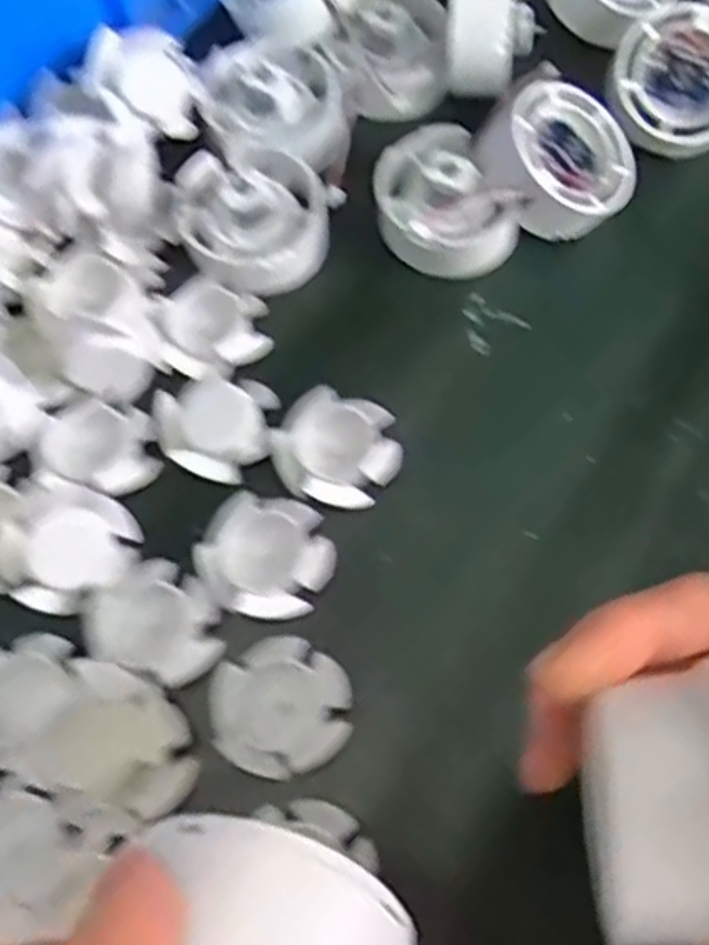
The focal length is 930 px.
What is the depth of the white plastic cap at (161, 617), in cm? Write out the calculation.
Endpoints: (81, 620), (218, 620)
True size ≈ 4.5 cm
Size in pixels = 218 − 81 = 137 px
Distance = focal length × true size ÷ size in pixels = 930 × 4.5 ÷ 137 = 30.5 cm
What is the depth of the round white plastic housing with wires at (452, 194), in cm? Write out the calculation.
Endpoints: (447, 123), (447, 280)
True size ≈ 6.2 cm
Size in pixels = 280 − 123 = 157 px
Distance = focal length × true size ÷ size in pixels = 930 × 6.2 ÷ 157 = 36.7 cm
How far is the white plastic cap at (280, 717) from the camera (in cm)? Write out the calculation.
Endpoints: (280, 636), (280, 781)
True size ≈ 4.6 cm
Size in pixels = 781 − 636 = 145 px
Distance = focal length × true size ÷ size in pixels = 930 × 4.6 ÷ 145 = 29.5 cm
